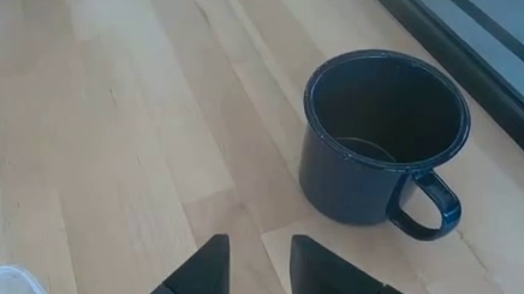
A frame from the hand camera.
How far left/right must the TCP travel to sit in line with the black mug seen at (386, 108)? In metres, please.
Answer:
right 0.114
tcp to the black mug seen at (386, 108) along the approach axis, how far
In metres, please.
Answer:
0.208
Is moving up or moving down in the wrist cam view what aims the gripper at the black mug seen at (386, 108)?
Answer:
up
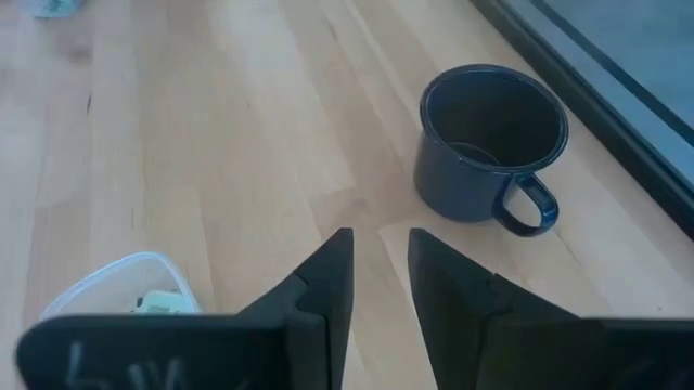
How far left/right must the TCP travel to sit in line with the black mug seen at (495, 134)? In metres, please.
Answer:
right 0.118
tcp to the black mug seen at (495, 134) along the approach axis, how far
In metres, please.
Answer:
0.213
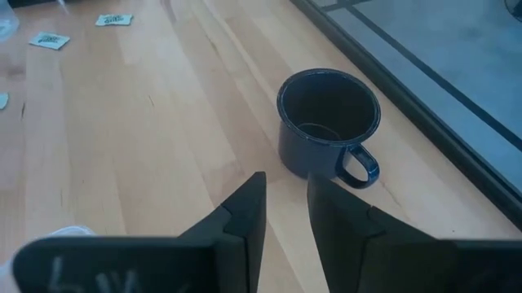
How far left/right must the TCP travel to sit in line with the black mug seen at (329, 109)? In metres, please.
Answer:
right 0.071
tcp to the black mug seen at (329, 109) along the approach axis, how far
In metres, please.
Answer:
0.223
